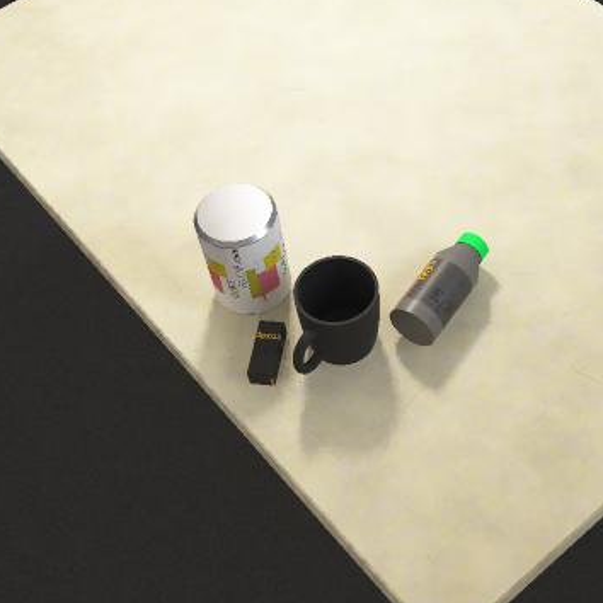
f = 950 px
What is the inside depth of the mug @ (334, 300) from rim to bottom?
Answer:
7.1 centimetres.
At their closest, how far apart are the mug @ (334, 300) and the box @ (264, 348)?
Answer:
1.8 centimetres.
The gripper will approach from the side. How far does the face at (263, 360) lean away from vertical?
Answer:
90 deg.
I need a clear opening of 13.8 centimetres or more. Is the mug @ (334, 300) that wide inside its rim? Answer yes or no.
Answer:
No.
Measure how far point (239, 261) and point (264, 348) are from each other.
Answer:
8.4 centimetres.
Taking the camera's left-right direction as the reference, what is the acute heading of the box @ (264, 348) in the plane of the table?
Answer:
80 deg.
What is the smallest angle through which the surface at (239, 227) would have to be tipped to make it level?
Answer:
0 deg.
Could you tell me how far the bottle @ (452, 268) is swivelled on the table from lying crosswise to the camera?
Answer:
54 deg.
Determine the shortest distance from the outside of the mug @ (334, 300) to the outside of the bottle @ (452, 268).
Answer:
0.9 centimetres.
